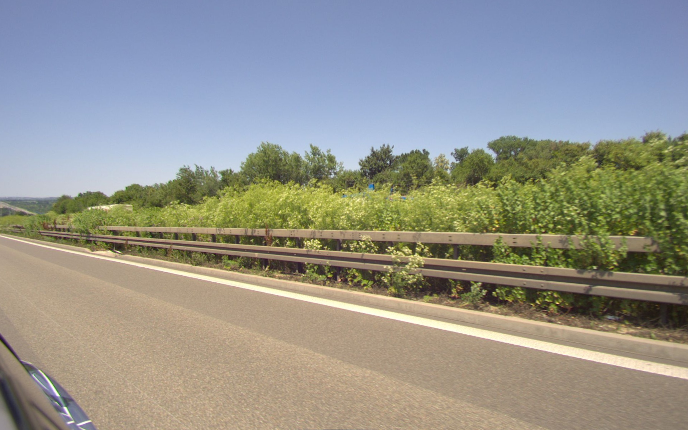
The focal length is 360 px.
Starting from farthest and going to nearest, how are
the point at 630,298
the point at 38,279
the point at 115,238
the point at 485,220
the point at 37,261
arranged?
1. the point at 115,238
2. the point at 37,261
3. the point at 38,279
4. the point at 485,220
5. the point at 630,298

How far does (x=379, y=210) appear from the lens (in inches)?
280

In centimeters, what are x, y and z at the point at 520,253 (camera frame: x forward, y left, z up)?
(525, -266, -56)

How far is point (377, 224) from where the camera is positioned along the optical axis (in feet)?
26.1

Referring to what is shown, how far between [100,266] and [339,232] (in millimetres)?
9226

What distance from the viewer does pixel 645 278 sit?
417 centimetres

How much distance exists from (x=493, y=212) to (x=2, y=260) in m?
18.5

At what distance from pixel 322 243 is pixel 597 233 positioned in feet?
16.7

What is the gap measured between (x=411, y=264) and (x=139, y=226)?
15063 millimetres

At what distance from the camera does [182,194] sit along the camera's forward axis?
69324 millimetres

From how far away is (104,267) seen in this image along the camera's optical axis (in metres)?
11.4

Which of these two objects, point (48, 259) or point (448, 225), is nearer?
point (448, 225)

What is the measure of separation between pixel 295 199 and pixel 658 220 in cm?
670

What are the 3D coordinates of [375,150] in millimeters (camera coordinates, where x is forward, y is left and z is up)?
(39648, -4096, 6835)

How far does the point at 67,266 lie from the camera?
1186 centimetres

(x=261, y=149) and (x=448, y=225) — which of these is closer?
(x=448, y=225)

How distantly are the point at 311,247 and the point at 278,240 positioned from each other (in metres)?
0.93

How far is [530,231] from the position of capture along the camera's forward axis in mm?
5176

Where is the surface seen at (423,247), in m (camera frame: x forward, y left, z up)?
(6.44, -1.53, -0.59)

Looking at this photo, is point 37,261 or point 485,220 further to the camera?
point 37,261

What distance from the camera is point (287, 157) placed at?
49421 mm

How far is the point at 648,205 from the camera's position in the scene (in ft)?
14.2

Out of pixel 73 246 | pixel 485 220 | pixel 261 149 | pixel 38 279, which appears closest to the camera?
pixel 485 220
